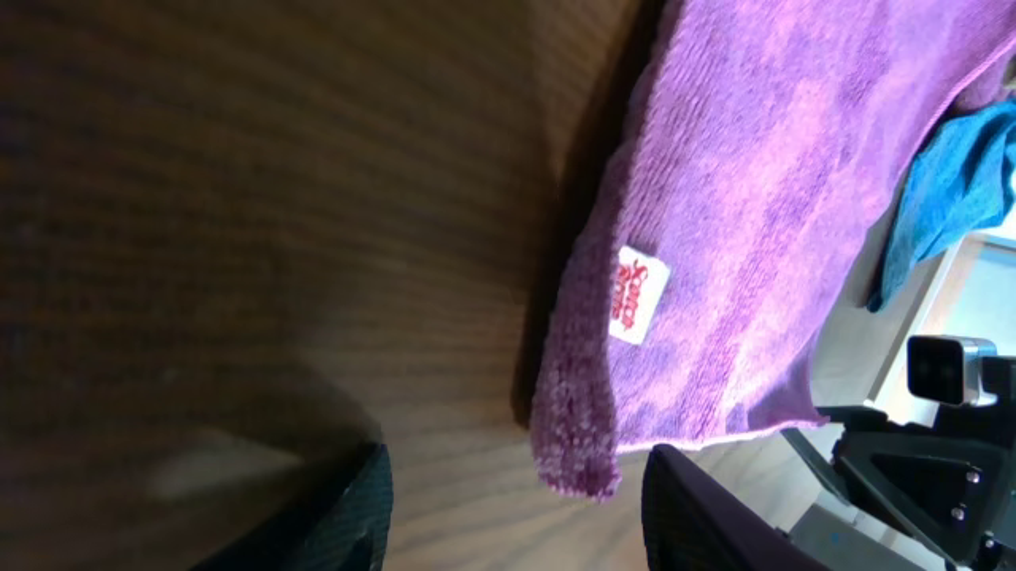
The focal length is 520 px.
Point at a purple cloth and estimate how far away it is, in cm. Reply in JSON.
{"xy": [796, 92], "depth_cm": 16.3}
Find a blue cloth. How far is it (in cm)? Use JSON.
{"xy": [958, 192], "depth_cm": 45.8}
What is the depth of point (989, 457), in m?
0.271
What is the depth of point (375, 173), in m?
0.076
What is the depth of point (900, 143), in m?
0.305
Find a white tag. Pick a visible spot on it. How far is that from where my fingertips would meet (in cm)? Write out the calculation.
Where the fingertips would meet: pixel (507, 468), depth ~ 9.5 cm
White tag: pixel (640, 279), depth ~ 12.7 cm
Ahead = object depth - fingertip depth = 12.7 - 9.5 = 3.2 cm
Right of the fingertips ~ 3.2 cm
Down from the fingertips ~ -3.5 cm
Straight-line distance = sqrt(ahead**2 + right**2 + down**2) = sqrt(3.2**2 + 3.2**2 + (-3.5)**2) = 5.7 cm
